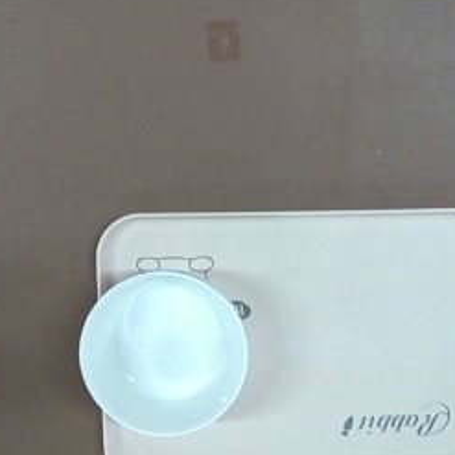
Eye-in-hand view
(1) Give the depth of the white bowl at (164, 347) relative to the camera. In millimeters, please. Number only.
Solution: 544
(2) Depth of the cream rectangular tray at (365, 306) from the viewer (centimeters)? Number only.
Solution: 55.7
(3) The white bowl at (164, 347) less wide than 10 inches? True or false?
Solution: True
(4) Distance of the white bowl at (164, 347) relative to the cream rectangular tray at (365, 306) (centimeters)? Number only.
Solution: 15.9
